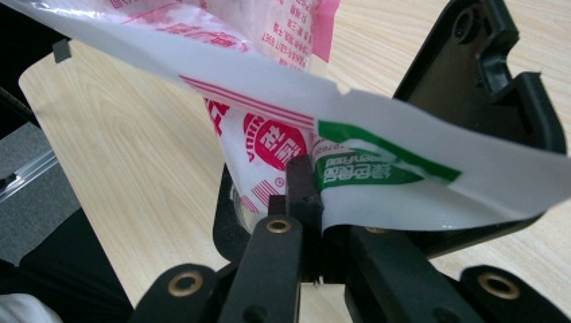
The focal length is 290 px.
Operator: Compute the norm of the vector from the spot at [380, 139] to the black housing at [486, 88].
Robot: 0.023m
Operator: how far the spot at [261, 238] from the spot at [185, 206]
Robot: 0.197m
Operator: Which of the two, the black housing at [486, 88] or the spot at [146, 168], is further from the camera?
Robot: the spot at [146, 168]
Operator: Find the distance between the spot at [185, 206] and the camera.
Robot: 0.248m
Operator: Report the depth value at the spot at [438, 285].
Robot: 0.053m
